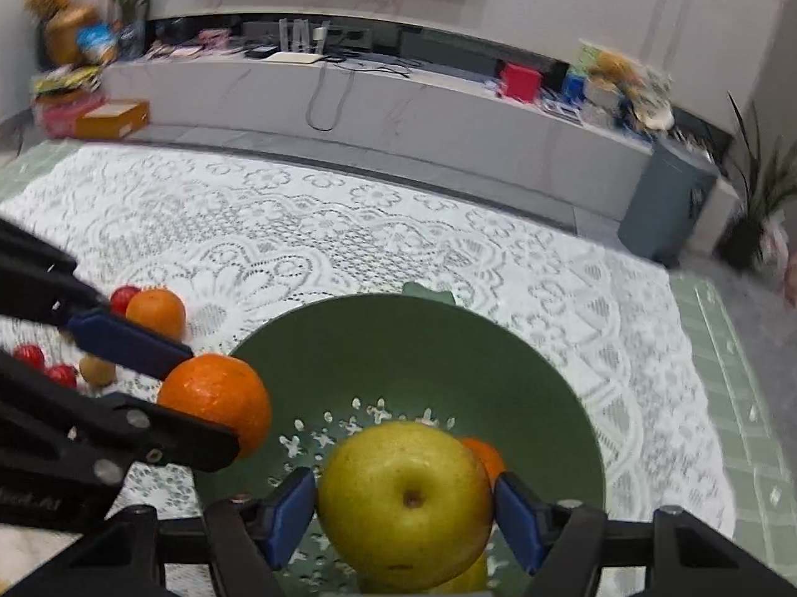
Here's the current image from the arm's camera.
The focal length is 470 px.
- Does hugging the left side of the frame give less or more clearance from the red fruit located at column 30, row 350 than hugging the right side?
A) less B) more
- A)
- Filling the blank in 'the orange located at column 220, row 389 is to the ___ of the green colander', which word makes it false, right or left?
A) right B) left
- A)
- If the arm adds an item to the right end of the row formed by the orange located at column 220, row 389 and the yellow-green apple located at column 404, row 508, which one does it go next to, the yellow-green apple or the orange located at column 220, row 389?
A) the orange B) the yellow-green apple
- B)
- If the image were flipped vertically, which would be further left, the red fruit located at column 30, row 350 or the yellow-green apple?
A) the yellow-green apple B) the red fruit
- B)
- Sorting the red fruit located at column 30, row 350 and the yellow-green apple by pixel row counted from the top, largest first, which ends up first in the list: the yellow-green apple or the red fruit located at column 30, row 350?
A) the yellow-green apple B) the red fruit
- A)
